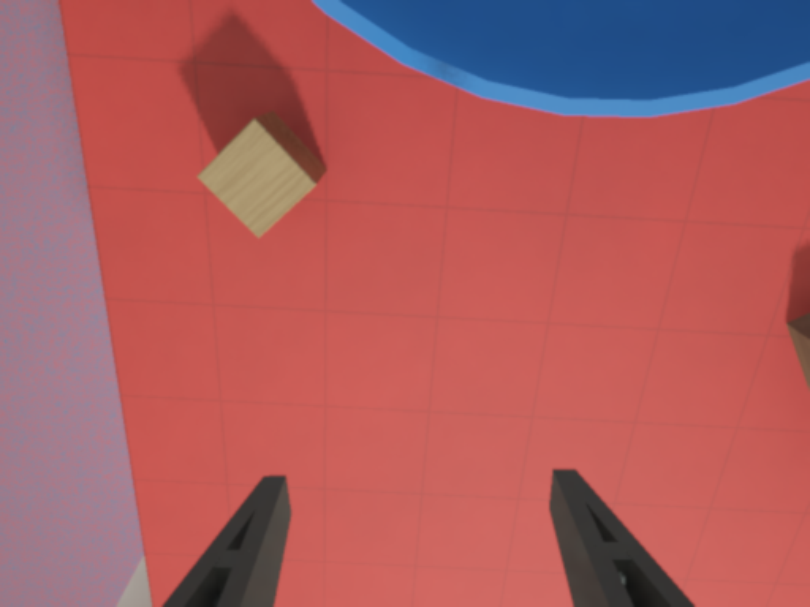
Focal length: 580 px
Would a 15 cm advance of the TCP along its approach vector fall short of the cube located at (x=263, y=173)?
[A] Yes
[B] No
B
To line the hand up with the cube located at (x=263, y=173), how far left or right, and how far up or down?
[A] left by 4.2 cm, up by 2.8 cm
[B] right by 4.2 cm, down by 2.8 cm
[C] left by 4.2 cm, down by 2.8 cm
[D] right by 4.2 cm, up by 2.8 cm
A
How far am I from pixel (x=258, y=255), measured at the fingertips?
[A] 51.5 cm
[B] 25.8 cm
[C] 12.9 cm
C
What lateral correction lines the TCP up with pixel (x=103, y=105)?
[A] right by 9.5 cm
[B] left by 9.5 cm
B
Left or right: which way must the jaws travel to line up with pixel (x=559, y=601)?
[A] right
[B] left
A
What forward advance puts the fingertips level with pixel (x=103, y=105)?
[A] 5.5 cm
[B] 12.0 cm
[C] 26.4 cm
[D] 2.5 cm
B
